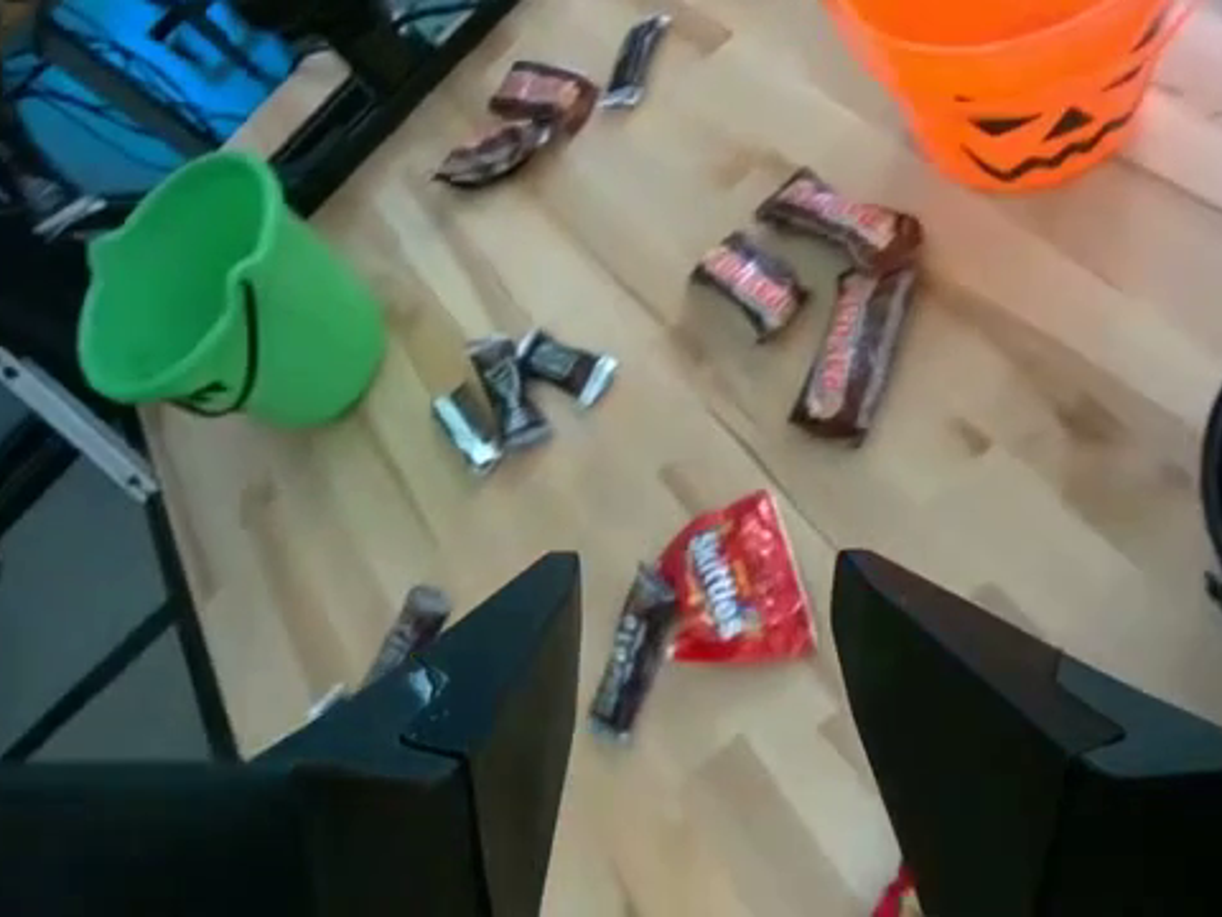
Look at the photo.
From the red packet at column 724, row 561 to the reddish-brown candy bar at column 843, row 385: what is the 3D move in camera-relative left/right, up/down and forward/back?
5.8 centimeters to the right, 8.5 centimeters up, 0.0 centimeters back
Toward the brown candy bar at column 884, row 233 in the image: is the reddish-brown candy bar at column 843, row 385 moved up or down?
Up
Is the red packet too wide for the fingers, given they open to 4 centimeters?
Yes
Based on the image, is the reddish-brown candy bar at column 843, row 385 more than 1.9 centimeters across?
Yes
